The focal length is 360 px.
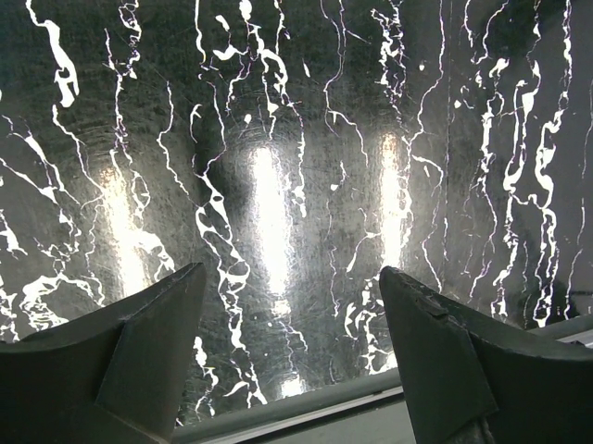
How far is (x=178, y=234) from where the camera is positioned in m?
0.281

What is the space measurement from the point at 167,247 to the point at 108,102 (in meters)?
0.112

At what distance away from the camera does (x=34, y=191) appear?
0.812 feet

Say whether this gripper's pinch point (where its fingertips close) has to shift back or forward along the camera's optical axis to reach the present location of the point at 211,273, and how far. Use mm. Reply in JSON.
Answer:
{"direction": "forward", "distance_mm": 146}

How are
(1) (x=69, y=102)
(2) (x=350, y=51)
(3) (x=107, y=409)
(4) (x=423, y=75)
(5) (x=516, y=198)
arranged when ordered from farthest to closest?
(5) (x=516, y=198) → (4) (x=423, y=75) → (2) (x=350, y=51) → (1) (x=69, y=102) → (3) (x=107, y=409)

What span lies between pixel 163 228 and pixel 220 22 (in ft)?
0.512

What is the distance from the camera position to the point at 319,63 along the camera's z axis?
0.280m

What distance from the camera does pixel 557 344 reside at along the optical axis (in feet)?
0.231

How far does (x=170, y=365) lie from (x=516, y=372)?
0.089 meters

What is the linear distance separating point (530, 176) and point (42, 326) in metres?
0.456

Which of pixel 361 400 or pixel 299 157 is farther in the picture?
pixel 361 400

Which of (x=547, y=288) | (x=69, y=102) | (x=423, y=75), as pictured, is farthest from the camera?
(x=547, y=288)

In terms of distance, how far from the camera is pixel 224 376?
32.0cm

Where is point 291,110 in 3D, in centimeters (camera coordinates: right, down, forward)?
(-0.5, -9.0, 28.3)

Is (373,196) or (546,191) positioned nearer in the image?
(373,196)

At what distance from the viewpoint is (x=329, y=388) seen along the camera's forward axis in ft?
1.167

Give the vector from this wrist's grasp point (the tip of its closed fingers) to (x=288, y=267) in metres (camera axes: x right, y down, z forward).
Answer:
(-0.006, 0.017, 0.164)

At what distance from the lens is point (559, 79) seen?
1.134 ft

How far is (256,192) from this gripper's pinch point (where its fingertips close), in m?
0.152

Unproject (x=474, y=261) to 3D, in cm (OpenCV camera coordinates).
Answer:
(18.1, 3.7, 36.8)

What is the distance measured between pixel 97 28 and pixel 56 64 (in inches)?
1.42

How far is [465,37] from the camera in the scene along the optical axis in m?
0.309

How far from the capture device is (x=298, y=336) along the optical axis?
33.2 cm

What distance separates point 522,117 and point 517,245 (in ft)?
0.433

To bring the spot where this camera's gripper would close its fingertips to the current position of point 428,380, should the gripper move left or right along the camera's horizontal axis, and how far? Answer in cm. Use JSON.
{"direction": "right", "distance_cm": 3.8}

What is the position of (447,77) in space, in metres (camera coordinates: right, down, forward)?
(0.131, -0.130, 0.313)
